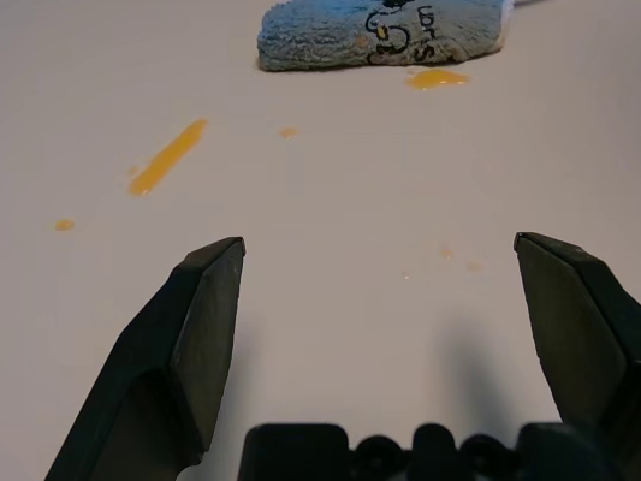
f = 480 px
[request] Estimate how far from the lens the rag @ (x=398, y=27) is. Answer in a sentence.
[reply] It's about 30.5 centimetres away.
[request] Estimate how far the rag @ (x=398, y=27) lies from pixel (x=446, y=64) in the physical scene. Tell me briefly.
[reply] 4.0 centimetres or so.
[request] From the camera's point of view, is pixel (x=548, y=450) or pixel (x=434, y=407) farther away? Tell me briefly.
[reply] Probably pixel (x=434, y=407).
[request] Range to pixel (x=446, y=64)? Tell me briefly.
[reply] About 31.1 centimetres from the camera.
